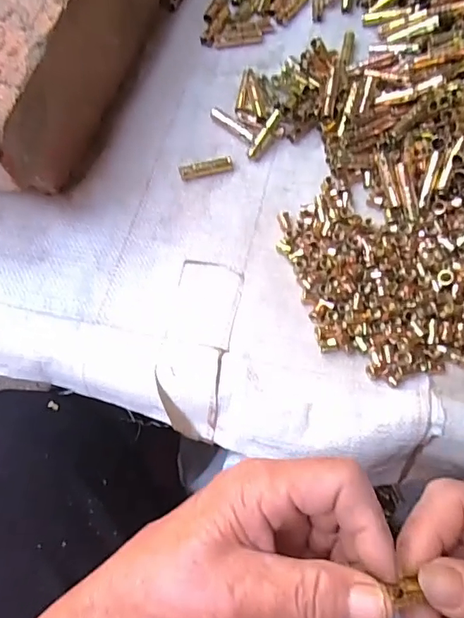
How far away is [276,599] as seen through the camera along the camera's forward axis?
0.180m

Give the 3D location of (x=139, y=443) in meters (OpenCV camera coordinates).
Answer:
(-0.065, 0.095, 0.338)

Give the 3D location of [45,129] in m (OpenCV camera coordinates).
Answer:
(-0.114, -0.110, 0.293)

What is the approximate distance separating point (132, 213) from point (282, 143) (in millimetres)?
129

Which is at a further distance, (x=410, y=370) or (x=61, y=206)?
(x=61, y=206)

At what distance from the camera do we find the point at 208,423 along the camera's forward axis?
30.7 cm

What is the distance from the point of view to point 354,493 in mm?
186

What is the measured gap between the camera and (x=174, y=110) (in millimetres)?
381

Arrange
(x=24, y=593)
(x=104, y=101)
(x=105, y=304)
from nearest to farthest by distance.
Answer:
(x=24, y=593) → (x=105, y=304) → (x=104, y=101)

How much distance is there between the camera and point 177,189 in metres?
0.356

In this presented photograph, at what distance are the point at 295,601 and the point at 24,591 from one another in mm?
169

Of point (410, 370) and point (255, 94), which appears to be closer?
point (410, 370)

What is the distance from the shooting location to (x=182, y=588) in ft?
0.611

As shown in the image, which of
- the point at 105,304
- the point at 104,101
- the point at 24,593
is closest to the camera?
the point at 24,593

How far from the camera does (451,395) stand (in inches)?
11.72

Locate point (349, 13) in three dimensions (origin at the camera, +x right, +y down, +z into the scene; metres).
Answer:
(0.101, -0.254, 0.413)

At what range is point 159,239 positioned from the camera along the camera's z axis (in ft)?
1.116

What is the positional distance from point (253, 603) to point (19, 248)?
0.860ft

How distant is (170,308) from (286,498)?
6.46 inches

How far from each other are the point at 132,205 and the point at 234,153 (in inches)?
3.47

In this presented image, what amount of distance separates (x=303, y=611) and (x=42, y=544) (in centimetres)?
16.7

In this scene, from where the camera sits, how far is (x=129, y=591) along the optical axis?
0.196 meters
